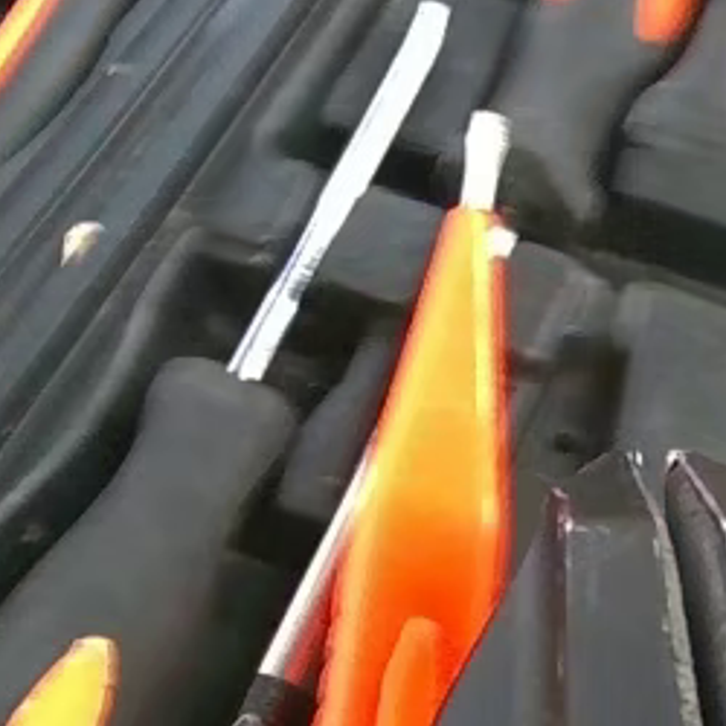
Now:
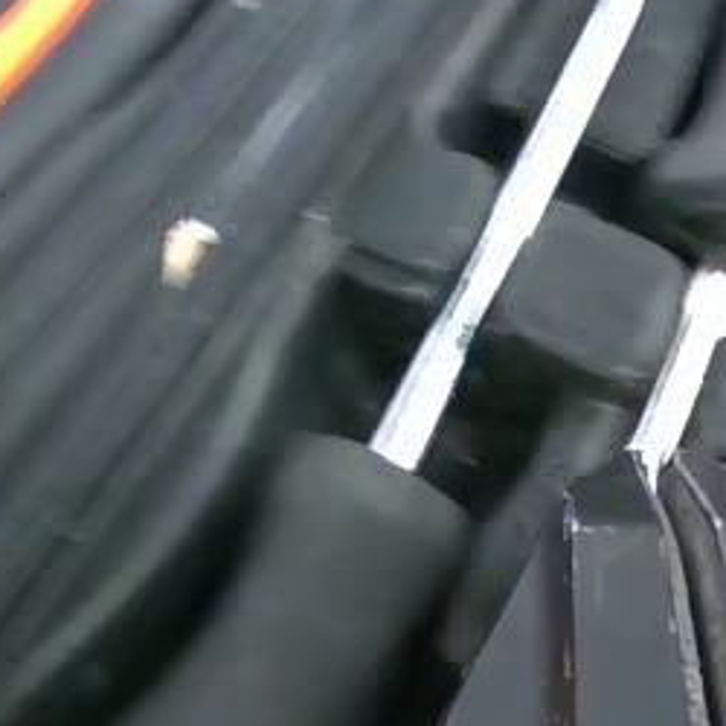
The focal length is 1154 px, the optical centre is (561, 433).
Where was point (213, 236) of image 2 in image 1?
[101, 231]
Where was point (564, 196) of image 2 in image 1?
[376, 184]
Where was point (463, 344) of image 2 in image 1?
[296, 296]
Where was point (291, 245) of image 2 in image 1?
[162, 234]
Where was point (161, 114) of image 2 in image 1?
[58, 152]
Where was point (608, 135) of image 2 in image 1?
[416, 137]
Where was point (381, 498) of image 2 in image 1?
[227, 393]
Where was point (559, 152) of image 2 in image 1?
[371, 152]
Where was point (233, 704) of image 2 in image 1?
[123, 527]
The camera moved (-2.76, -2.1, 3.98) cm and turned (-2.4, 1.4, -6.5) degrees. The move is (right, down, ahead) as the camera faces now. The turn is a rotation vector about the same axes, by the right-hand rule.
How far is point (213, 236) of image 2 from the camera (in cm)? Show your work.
Match in image 1: (101, 231)
Lens distortion: small
Corrected for the turn = (101, 231) rotated by (2.4, -1.4, 6.5) degrees = (93, 125)
Disparity in x = 93 - 213 = -120 px
Pixels from centre = 93 - 561 = -468 px
Depth = (focal length * move right - pixels from centre * move ahead) / disparity = (1154 * (-2.76) - (-468) * 3.98) / (-120) = (-3185.04 - (-1862.64)) / (-120) = -1322.4 / (-120) = 11.0 cm
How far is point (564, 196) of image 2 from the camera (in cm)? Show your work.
Match in image 1: (376, 184)
Lens distortion: small
Corrected for the turn = (376, 184) rotated by (2.4, -1.4, 6.5) degrees = (378, 111)
Disparity in x = 378 - 564 = -186 px
Pixels from centre = 378 - 561 = -183 px
Depth = (focal length * move right - pixels from centre * move ahead) / disparity = (1154 * (-2.76) - (-183) * 3.98) / (-186) = (-3185.04 - (-728.34)) / (-186) = -2456.7 / (-186) = 13.2 cm
